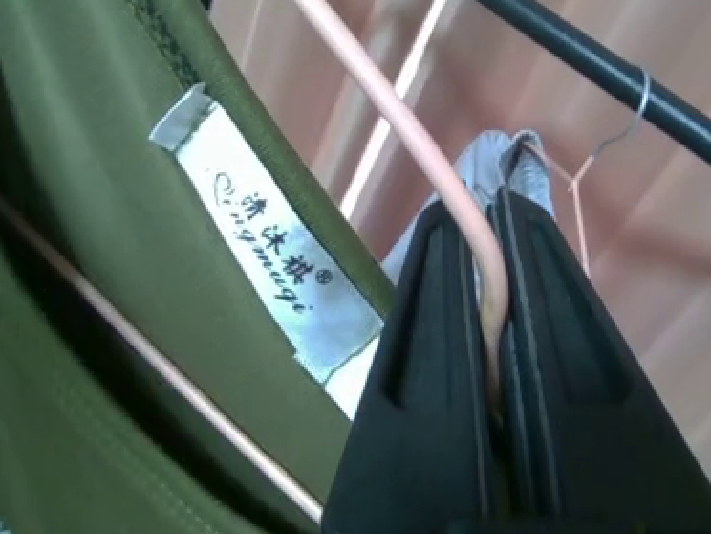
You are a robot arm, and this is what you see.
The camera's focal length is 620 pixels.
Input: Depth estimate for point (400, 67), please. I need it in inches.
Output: 26.1 inches.
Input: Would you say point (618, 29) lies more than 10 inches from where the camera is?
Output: Yep.
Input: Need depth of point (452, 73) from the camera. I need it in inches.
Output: 24.6 inches.
